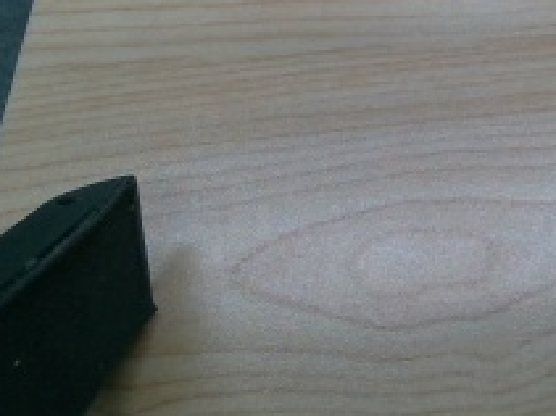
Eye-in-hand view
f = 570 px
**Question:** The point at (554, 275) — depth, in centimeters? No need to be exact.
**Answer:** Around 9 centimeters.

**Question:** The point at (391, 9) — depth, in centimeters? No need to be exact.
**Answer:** Around 12 centimeters.

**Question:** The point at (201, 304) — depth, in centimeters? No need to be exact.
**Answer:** Around 10 centimeters.

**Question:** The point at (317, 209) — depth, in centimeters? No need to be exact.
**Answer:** Around 11 centimeters.

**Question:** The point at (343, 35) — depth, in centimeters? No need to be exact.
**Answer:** Around 12 centimeters.

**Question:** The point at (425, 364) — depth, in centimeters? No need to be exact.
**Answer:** Around 9 centimeters.

